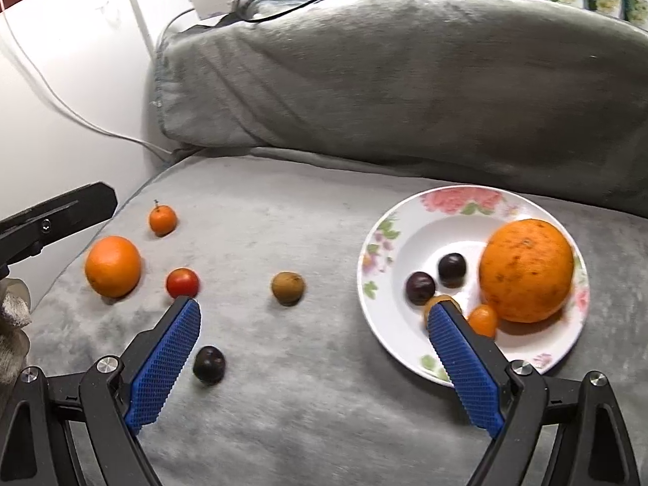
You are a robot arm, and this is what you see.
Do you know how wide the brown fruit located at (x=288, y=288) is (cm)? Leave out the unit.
2.8
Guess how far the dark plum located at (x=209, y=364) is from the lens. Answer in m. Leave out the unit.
0.194
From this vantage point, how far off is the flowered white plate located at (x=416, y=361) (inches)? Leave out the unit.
6.3
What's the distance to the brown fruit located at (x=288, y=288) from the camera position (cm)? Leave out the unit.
23.8
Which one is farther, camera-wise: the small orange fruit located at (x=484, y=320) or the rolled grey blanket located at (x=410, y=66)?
rolled grey blanket
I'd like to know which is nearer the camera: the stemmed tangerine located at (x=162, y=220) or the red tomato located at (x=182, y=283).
red tomato
